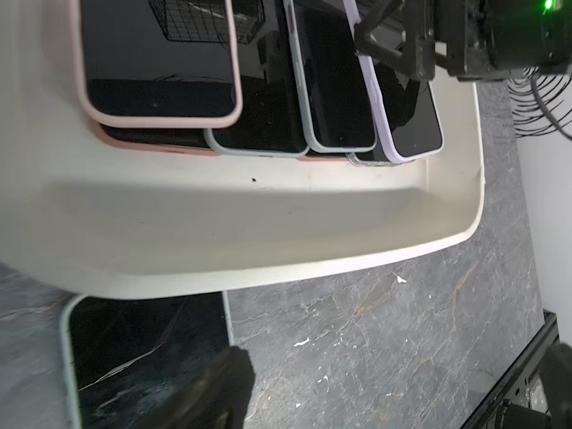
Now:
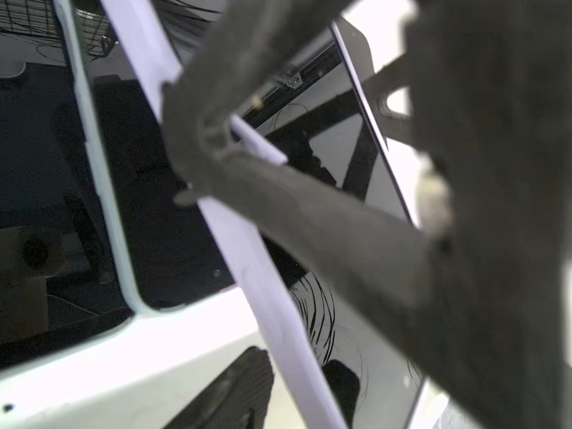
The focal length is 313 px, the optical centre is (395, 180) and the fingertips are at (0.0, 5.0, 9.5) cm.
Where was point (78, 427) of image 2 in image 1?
[280, 202]
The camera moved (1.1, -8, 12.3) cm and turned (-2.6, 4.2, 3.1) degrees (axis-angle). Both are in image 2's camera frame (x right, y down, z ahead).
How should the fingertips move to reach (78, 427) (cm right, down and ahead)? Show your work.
Match in image 1: (280, 202)
Lens distortion: small
Without the rotation = (280, 202) rotated by (2.6, -4.2, -3.1) degrees = (255, 195)
Disparity in y = 195 - 427 = -232 px
Pixels from centre = 195 - 180 = 15 px
Depth = (focal length * move down - pixels from centre * move ahead) / disparity = (313 * (-8) - 15 * 12.3) / (-232) = (-2504 - 184.5) / (-232) = -2688.5 / (-232) = 11.6 cm
Right of the camera ~ -11.8 cm
Down from the camera ~ 8.6 cm
From the fingertips = (right, down, depth) - fingertips = (-11.8, 8.6, 11.6) - (0.0, 5.0, 9.5) = (-11.8, 3.6, 2.1) cm
Between the fingers? no
